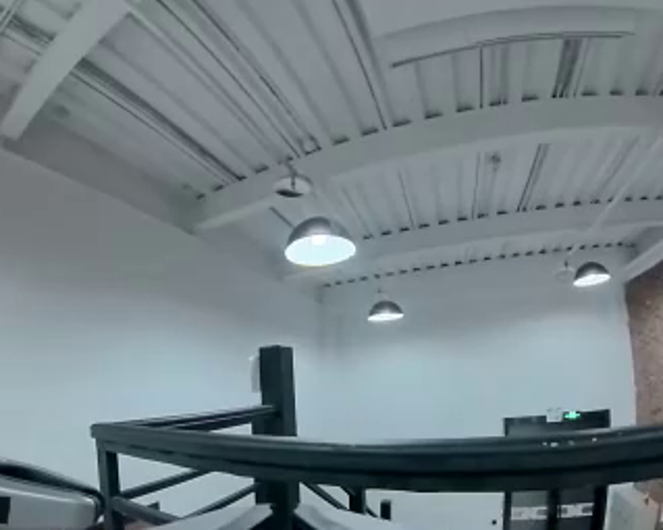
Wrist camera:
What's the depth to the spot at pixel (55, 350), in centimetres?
About 155.6 cm.
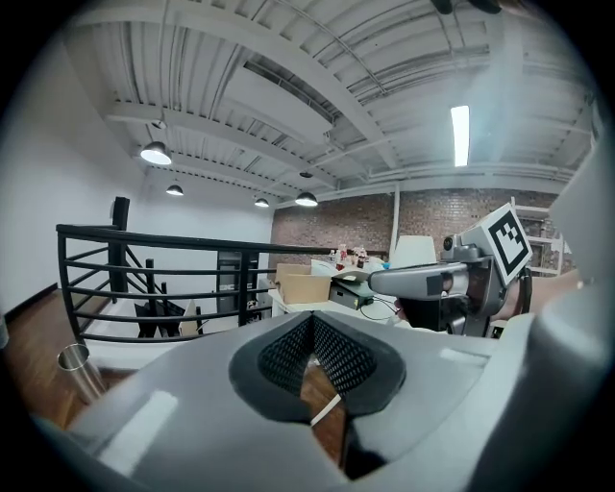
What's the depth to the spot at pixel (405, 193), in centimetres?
About 280.3 cm.
